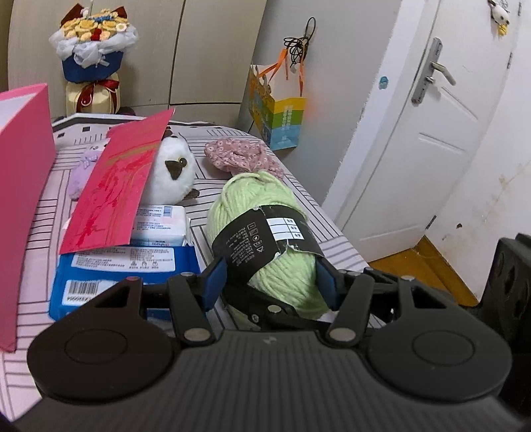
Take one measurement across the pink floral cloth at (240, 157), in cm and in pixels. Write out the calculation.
Real span ≈ 9.6 cm
Endpoints: (205, 154), (275, 160)
Span in pixels = √((275 − 205)² + (160 − 154)²) = 70 px
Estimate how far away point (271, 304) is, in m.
0.120
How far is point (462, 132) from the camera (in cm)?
79.8
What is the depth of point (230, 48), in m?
0.875
